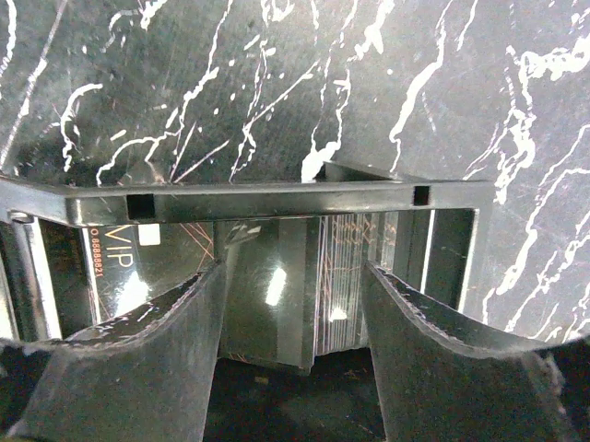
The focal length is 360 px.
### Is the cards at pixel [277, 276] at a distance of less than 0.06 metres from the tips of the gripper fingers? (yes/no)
Yes

